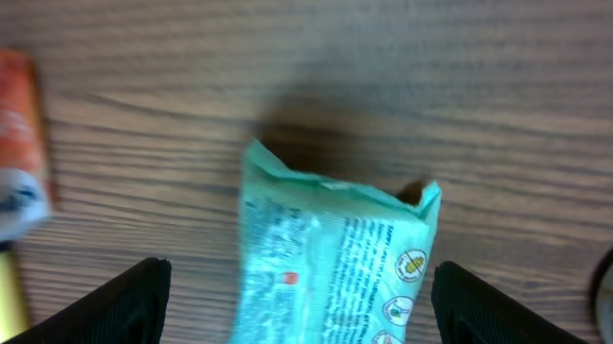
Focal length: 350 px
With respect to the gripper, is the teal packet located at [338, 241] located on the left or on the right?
Right

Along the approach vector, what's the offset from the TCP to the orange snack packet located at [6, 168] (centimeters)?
5.1 cm

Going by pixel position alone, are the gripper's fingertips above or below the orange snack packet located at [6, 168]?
Below

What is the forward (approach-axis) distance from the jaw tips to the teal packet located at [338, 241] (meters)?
0.020 m

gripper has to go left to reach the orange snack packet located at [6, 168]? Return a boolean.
True

